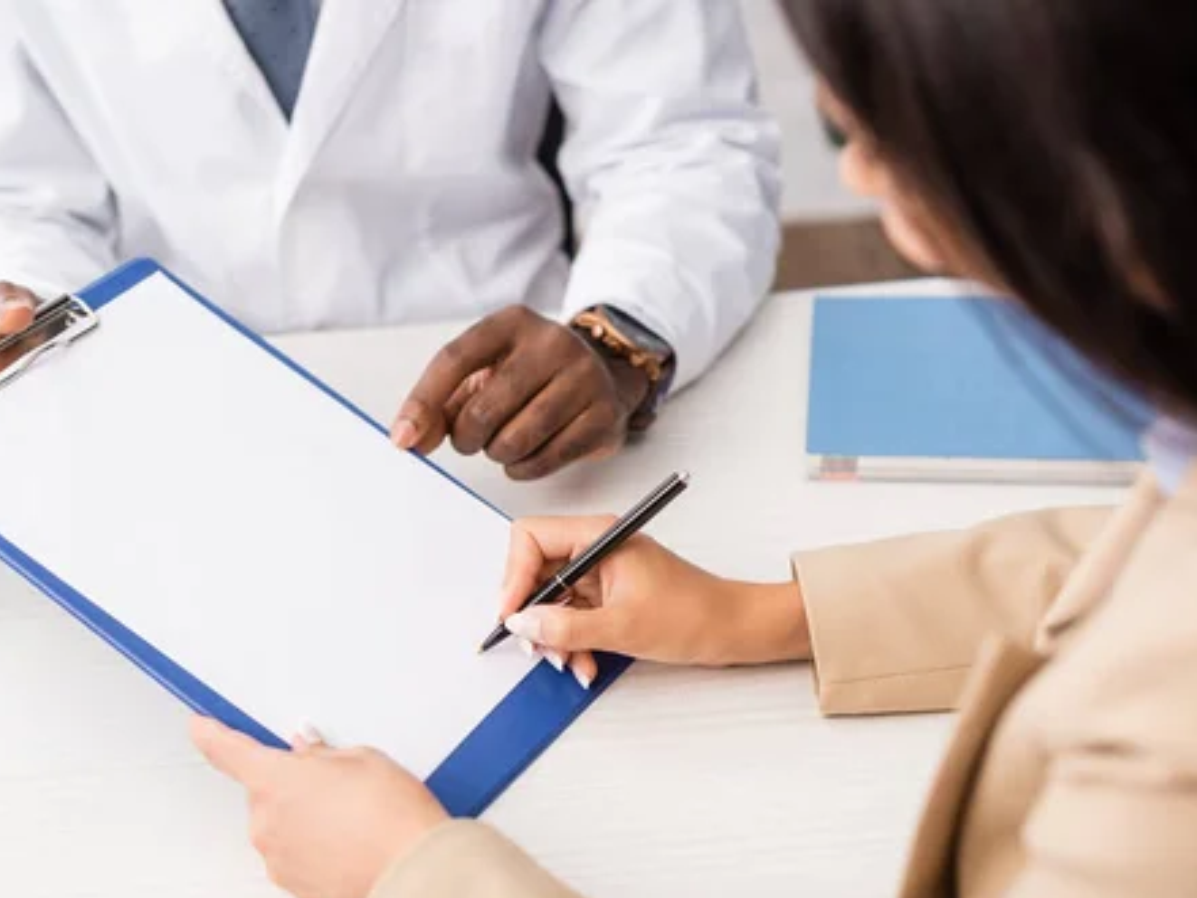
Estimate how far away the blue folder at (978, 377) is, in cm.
108.5
